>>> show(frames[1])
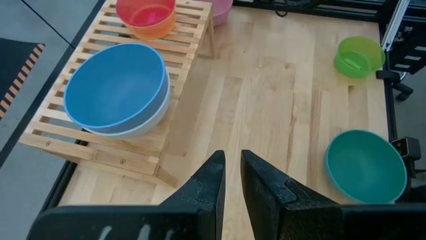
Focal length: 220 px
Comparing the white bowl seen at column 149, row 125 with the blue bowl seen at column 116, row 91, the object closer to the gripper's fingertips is the white bowl.
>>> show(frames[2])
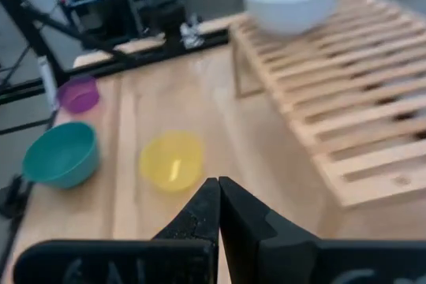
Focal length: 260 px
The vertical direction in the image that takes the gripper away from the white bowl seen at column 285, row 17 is down.
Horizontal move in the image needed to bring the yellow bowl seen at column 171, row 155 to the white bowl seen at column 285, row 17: right.
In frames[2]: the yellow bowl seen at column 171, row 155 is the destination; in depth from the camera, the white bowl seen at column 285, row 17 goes farther
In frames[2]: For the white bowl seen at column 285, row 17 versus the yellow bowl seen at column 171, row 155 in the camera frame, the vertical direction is up.
